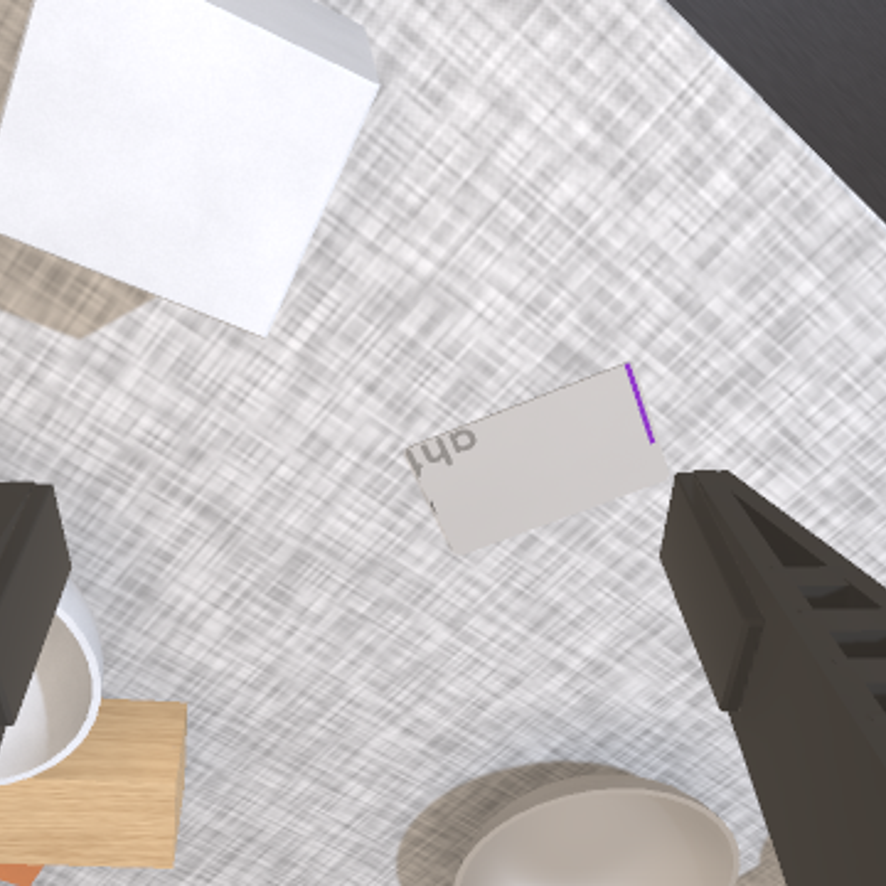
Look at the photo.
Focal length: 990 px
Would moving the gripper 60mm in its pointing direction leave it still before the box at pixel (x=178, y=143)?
Yes.
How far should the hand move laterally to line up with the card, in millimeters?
65mm to the right.
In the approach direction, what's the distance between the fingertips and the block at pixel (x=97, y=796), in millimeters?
145mm.
